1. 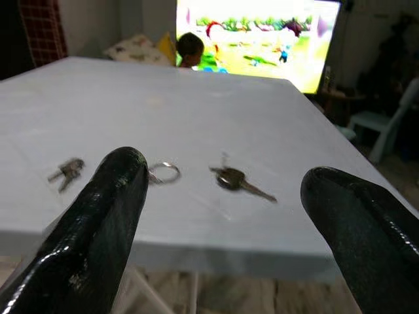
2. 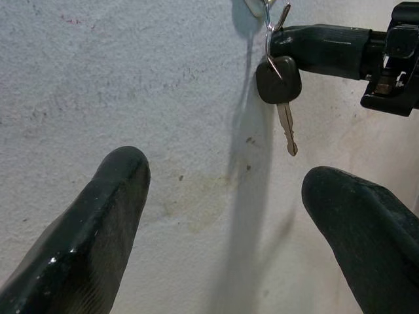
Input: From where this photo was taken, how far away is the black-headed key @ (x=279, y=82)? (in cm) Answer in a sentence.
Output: I'd estimate 20.3 cm.
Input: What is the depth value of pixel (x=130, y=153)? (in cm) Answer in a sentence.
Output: I'd estimate 9.4 cm.
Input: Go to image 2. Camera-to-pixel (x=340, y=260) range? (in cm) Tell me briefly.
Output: Roughly 8.3 cm from the viewpoint.
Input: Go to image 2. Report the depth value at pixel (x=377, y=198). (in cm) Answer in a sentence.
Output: It's about 7.1 cm away.
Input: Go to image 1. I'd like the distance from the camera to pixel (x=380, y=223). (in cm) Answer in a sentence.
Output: I'd estimate 6.6 cm.
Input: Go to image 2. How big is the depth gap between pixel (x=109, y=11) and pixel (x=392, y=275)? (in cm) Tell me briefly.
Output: 7.3 cm behind.
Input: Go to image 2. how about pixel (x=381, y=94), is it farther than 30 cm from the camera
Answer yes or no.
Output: No
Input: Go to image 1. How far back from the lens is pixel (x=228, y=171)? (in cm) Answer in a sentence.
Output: I'd estimate 34.3 cm.
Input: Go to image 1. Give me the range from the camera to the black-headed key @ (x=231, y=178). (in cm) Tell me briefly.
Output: Somewhere near 33.2 cm.
